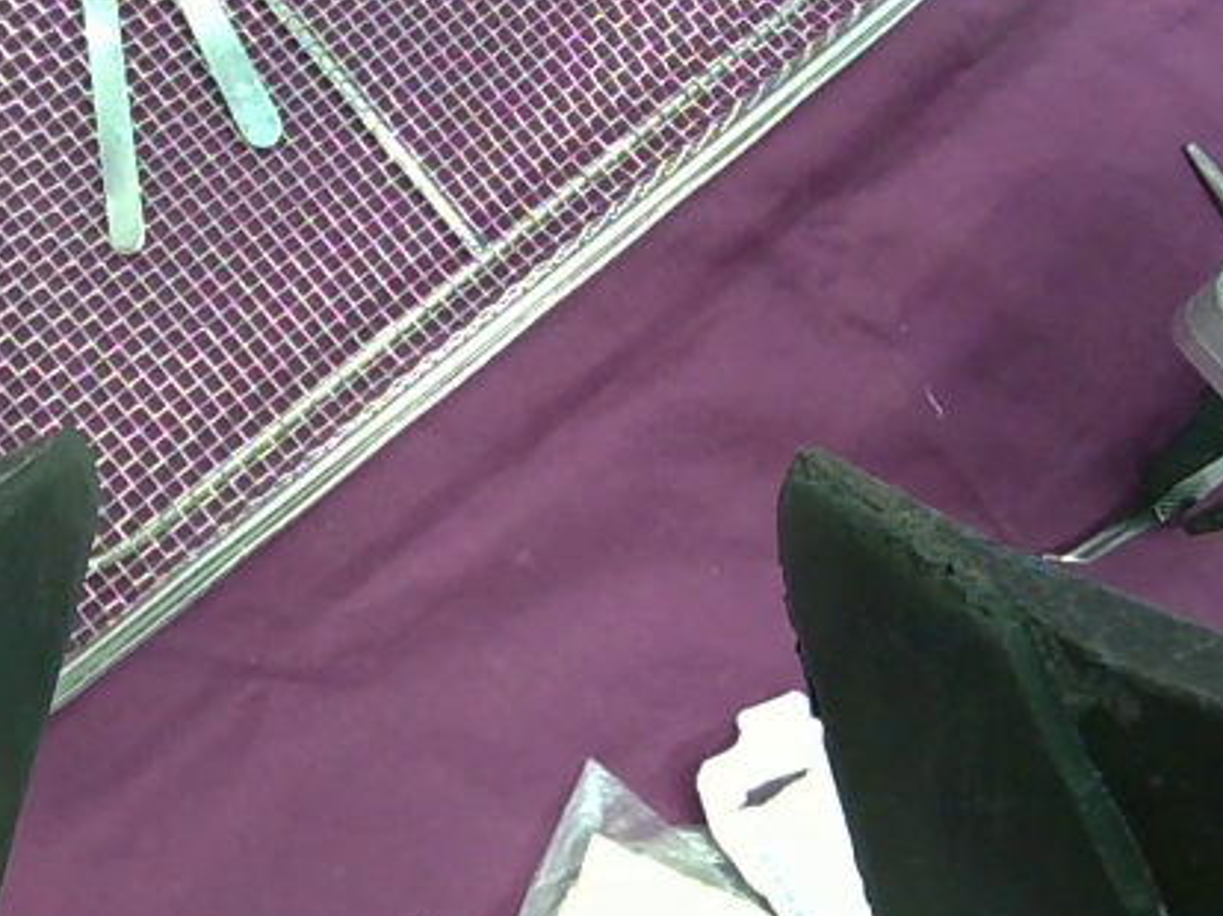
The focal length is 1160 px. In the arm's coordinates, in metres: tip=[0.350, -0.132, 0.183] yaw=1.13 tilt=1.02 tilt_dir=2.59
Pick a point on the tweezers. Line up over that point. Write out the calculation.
Tweezers: at (249, 104)
Where the gripper would land: (344, 479)
Offset right in the picture ≈ -0.022 m
Offset up in the picture ≈ 0.101 m
Picture right, in the arm's axes = (cos(yaw), sin(yaw)) = (cos(1.13), sin(1.13)) = (0.427, 0.904)
Picture up, in the arm's axes = (-sin(yaw), cos(yaw)) = (-0.904, 0.427)
Move = offset right × picture right + offset up × picture up = -0.022 × (0.427, 0.904) + 0.101 × (-0.904, 0.427) = (-0.101, 0.023) m
Target = tip + move = (0.350, -0.132) + (-0.101, 0.023) = (0.249, -0.109) m
Length of the move = √((-0.101)² + 0.023²) = 0.104 m
Lined up before the move (within 0.02 m)? 0.104 ≥ 0.02, so no
